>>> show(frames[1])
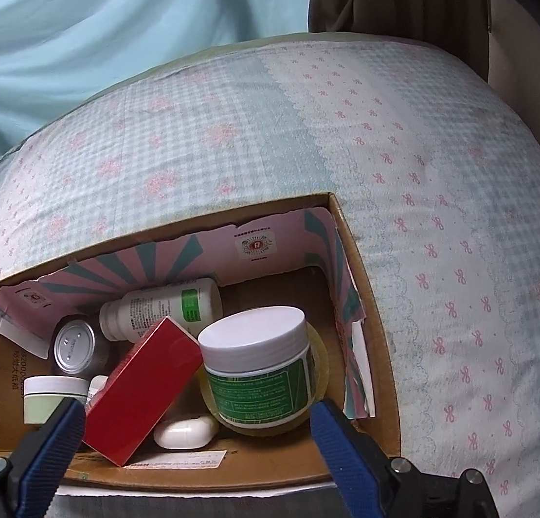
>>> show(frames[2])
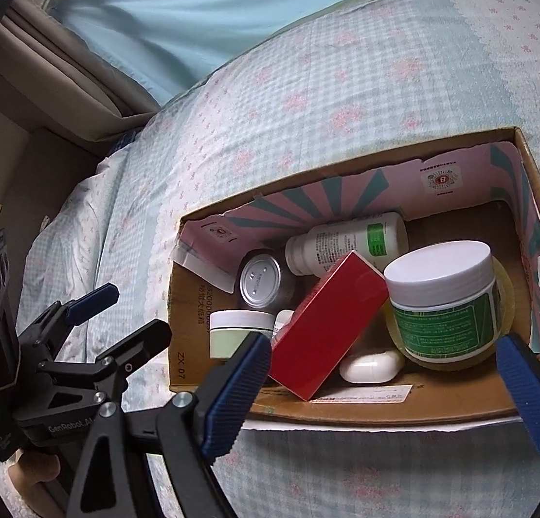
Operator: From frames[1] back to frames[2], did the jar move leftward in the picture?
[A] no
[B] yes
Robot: [A]
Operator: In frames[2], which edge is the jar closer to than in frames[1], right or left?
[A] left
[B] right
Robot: [B]
